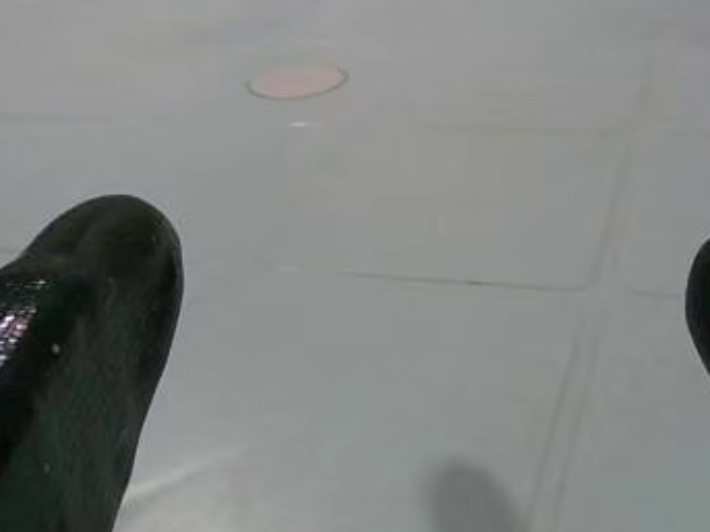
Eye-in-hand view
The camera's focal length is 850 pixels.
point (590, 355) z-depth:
22.0 centimeters
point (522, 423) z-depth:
20.2 centimeters
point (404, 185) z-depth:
30.9 centimeters
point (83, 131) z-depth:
37.9 centimeters
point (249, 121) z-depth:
37.4 centimeters
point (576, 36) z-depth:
44.4 centimeters
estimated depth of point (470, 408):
20.7 centimeters
